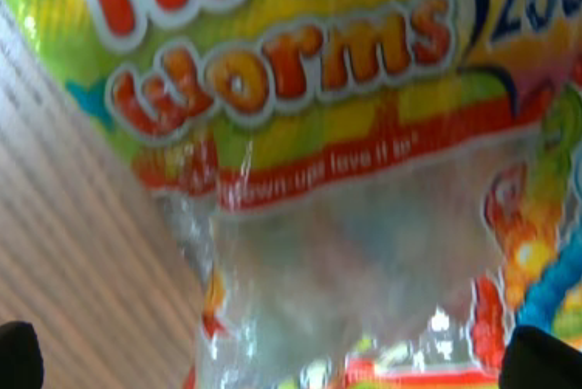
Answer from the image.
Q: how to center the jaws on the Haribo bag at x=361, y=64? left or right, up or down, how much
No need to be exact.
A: Right by 17 millimetres, up by 51 millimetres
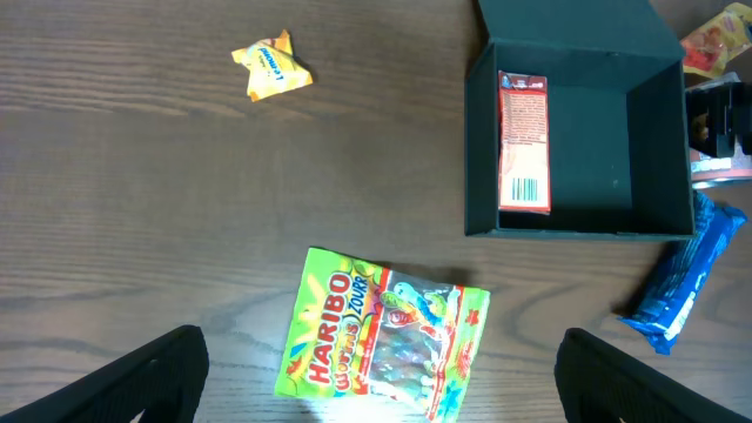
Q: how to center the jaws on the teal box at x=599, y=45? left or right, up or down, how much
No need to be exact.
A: Right by 216 millimetres, up by 56 millimetres
